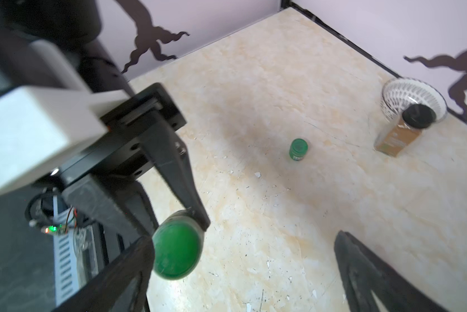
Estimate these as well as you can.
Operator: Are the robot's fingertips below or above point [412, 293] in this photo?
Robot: Above
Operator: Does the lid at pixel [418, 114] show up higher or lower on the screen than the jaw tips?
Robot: Higher
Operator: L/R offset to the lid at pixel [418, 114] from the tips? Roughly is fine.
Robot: Right: 11in
